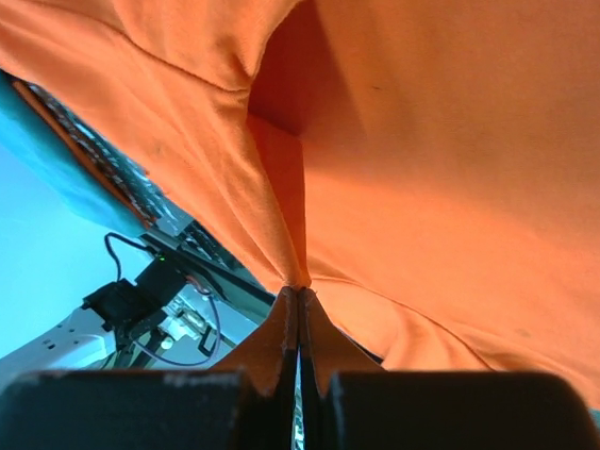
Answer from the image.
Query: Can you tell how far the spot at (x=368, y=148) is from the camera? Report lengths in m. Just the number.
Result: 0.157
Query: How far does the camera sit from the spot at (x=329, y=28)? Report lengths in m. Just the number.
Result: 0.127
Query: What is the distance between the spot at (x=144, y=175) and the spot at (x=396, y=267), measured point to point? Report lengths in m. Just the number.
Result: 0.286
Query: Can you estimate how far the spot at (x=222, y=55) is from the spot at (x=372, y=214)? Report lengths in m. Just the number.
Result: 0.099
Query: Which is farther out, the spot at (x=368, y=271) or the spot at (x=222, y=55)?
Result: spot at (x=368, y=271)
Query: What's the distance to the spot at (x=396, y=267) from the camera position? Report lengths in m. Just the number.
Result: 0.211
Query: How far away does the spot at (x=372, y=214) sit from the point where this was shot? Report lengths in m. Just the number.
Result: 0.189
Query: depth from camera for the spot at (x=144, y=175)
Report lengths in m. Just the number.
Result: 0.404
